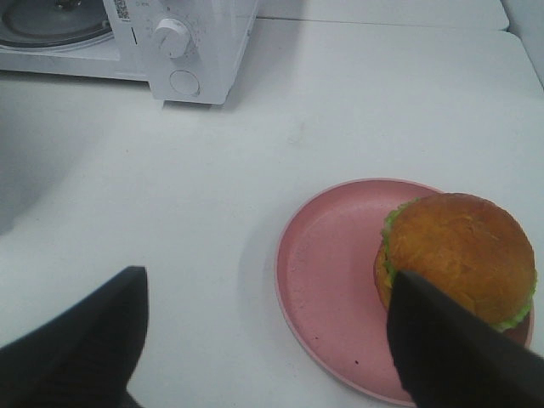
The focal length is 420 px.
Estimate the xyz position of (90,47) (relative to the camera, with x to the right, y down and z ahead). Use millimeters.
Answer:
(-224, -174, 529)

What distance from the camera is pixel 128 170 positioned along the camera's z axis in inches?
18.59

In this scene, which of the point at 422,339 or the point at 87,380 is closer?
the point at 87,380

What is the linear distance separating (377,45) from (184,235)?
1.281 feet

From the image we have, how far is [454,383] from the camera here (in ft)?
0.308

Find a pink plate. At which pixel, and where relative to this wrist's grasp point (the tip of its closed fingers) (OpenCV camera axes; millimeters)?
(327, 264), offset (45, 30, 268)

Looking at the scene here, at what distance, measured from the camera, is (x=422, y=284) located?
110mm

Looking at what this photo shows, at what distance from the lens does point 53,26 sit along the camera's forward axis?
1.823ft

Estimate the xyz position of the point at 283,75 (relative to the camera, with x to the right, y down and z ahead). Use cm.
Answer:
(1.5, -15.1, 57.0)

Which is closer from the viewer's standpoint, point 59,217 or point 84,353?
point 84,353

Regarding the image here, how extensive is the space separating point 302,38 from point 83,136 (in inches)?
13.00

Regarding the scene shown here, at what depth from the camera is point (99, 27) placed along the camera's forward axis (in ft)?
1.778

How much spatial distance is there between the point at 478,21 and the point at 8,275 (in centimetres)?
67.6

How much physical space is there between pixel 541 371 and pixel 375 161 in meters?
0.405

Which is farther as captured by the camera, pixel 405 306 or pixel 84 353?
pixel 405 306

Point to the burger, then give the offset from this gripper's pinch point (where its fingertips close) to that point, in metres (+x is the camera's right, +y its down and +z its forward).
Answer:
[462,256], offset (0.112, 0.003, 0.146)

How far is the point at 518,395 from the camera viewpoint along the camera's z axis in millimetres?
69

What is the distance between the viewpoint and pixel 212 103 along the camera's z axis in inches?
20.14

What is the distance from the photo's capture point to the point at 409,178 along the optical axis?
0.446 m
